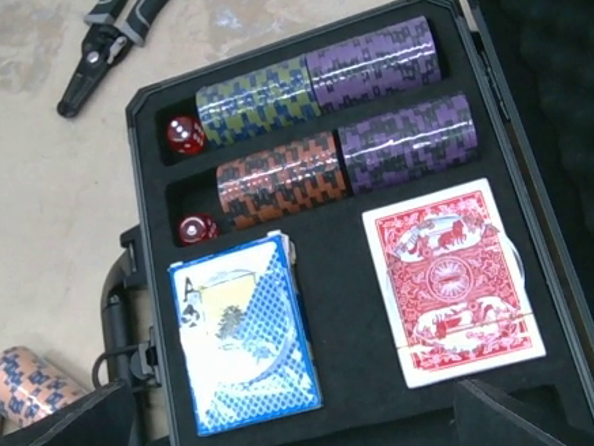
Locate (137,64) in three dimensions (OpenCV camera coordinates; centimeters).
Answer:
(-11.9, -11.8, 44.6)

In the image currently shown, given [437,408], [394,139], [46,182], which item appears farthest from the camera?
[46,182]

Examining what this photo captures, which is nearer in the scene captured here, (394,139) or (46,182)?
(394,139)

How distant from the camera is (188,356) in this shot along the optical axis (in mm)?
301

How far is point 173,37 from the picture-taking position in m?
0.444

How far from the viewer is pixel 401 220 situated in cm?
29.9

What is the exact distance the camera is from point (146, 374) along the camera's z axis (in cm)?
32.7

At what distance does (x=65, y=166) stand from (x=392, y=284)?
0.272 metres

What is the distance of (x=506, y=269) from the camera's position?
0.276 metres

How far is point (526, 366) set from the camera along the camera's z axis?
0.269 meters

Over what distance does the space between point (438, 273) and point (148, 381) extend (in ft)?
0.588

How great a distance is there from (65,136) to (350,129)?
0.791 ft

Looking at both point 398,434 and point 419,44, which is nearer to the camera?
point 398,434

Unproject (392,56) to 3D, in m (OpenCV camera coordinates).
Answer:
(0.051, -0.089, 0.317)

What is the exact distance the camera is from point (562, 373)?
266mm

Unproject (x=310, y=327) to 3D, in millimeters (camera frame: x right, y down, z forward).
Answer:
(7, 53, 300)

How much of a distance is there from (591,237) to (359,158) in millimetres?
119

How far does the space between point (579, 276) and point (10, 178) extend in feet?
1.291

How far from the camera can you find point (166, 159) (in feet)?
1.177

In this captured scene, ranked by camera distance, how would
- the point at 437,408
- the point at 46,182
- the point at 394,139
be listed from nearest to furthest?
the point at 437,408
the point at 394,139
the point at 46,182

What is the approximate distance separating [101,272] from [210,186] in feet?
0.356

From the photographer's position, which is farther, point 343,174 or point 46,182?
point 46,182

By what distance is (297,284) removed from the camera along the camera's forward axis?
0.307m
